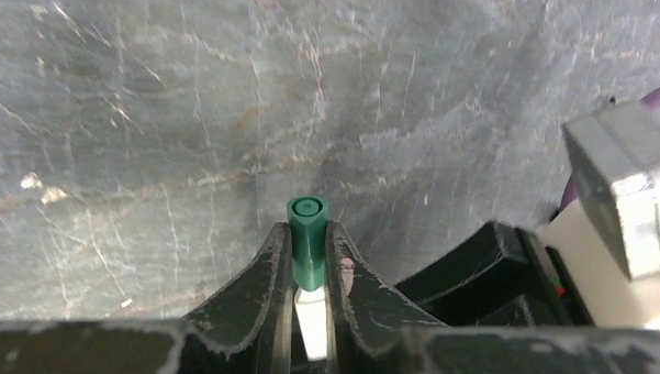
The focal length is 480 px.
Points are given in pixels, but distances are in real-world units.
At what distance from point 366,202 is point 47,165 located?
0.13 meters

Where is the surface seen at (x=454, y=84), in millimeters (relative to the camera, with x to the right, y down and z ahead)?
(55, -45, 210)

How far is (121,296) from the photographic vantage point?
0.16 metres

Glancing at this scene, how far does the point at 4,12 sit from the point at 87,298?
0.300 ft

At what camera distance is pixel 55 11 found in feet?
0.38

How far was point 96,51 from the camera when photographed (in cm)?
12.5

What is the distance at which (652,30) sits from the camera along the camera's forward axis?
290 millimetres

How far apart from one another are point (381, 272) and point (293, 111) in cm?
10.7

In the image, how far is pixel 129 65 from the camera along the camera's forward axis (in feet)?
0.43

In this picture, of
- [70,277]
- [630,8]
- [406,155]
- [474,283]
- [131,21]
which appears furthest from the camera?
[630,8]

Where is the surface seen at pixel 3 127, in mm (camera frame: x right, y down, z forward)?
(-86, -16, 121)

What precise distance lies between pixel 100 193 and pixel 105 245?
0.02 meters

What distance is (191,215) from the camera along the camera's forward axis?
0.16 m

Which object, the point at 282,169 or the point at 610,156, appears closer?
the point at 610,156

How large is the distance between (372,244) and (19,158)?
15.0cm

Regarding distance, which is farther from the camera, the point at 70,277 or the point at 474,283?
the point at 474,283

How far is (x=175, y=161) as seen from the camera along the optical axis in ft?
0.50

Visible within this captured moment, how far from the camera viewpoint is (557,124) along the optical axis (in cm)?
27.4

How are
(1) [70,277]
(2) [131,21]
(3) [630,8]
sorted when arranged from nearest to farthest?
1. (2) [131,21]
2. (1) [70,277]
3. (3) [630,8]

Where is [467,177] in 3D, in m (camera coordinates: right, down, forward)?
(0.070, -0.005, 0.247)

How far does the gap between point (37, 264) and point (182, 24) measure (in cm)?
8.5

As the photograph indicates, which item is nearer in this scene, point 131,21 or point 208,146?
point 131,21

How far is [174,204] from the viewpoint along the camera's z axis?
15.9 centimetres
